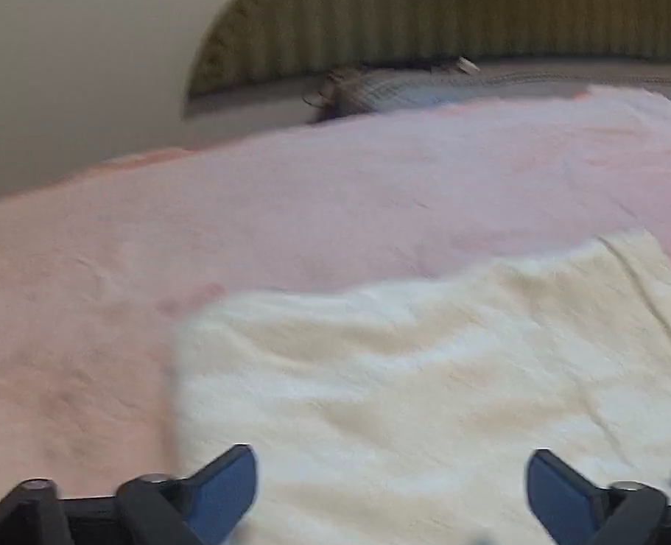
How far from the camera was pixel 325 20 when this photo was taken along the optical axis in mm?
1409

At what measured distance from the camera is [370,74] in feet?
4.456

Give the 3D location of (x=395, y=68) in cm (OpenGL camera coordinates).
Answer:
(15.9, 58.9, -150.0)

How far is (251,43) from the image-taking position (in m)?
1.395

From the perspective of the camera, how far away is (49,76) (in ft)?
4.413

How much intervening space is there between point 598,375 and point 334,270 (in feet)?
0.684

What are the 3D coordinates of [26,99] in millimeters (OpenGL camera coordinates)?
(-901, 515, -1355)

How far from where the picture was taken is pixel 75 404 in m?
0.283

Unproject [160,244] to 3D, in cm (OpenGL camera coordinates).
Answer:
(-15.7, 2.8, -47.8)

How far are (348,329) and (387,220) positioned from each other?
21.5cm

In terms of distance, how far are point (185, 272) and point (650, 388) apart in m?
0.335

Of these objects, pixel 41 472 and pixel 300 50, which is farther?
pixel 300 50

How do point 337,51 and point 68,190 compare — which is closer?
point 68,190

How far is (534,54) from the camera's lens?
1.572 m

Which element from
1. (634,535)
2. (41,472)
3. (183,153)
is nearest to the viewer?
(634,535)

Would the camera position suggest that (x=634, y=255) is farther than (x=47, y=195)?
No

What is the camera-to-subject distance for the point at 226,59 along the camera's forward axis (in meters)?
1.399

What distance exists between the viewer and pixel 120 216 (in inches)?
21.58

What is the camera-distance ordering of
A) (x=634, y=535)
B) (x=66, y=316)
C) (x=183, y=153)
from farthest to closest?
(x=183, y=153) > (x=66, y=316) > (x=634, y=535)

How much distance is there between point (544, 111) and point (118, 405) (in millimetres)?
719

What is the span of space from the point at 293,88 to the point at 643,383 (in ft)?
4.643

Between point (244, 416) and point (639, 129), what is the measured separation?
0.689m

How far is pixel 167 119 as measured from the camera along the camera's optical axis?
1.475 meters
